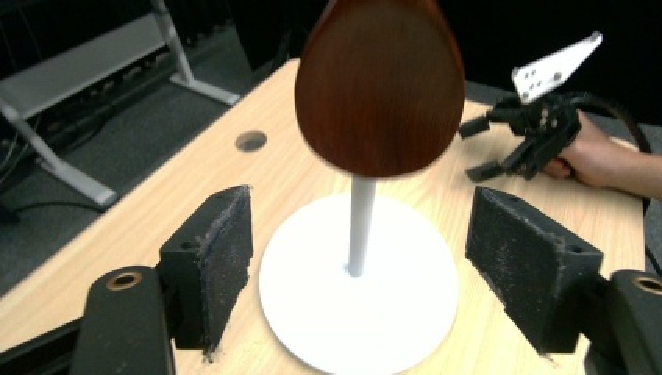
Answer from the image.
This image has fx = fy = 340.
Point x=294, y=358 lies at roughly 31.7 centimetres from the camera.
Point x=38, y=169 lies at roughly 145.9 centimetres from the camera.
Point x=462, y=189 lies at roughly 44.7 centimetres from the camera.
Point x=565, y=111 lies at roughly 36.4 centimetres from the camera.
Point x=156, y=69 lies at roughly 198.1 centimetres from the camera.
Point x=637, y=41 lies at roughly 101.6 centimetres from the camera.
